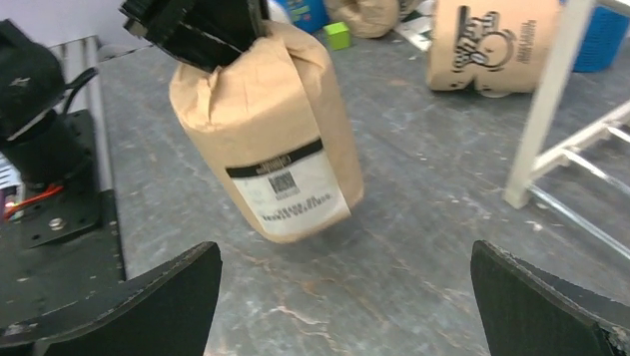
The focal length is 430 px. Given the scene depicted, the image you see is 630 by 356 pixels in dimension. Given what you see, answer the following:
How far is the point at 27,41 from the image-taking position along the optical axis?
1.270 ft

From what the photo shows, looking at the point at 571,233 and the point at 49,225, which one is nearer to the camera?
the point at 571,233

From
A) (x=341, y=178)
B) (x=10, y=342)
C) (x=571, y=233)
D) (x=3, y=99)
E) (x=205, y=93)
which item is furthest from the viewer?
(x=3, y=99)

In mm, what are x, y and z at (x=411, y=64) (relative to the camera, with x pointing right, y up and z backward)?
(122, 142, -540)

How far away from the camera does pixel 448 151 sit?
426mm

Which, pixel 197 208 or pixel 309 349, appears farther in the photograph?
pixel 197 208

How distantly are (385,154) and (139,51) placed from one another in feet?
1.373

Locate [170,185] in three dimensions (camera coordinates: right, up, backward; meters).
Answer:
(-0.144, -0.009, -0.445)

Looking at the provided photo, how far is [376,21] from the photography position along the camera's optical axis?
559mm

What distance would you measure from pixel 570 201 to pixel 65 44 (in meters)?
0.721

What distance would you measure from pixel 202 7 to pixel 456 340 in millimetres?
270

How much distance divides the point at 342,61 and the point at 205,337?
47.9cm

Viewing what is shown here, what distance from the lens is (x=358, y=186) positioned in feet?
1.027

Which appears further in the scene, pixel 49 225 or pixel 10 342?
pixel 49 225

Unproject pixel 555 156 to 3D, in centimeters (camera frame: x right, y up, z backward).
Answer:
(20.9, 1.9, -35.8)

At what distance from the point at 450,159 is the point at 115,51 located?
522mm

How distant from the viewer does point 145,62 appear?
626 mm

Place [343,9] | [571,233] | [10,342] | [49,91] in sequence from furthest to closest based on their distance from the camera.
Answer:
[343,9], [49,91], [571,233], [10,342]

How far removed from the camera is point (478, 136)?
435 mm

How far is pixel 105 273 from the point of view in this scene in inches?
14.87

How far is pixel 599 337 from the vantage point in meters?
0.069

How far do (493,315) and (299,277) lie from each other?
0.791ft

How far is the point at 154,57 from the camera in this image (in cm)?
63.2
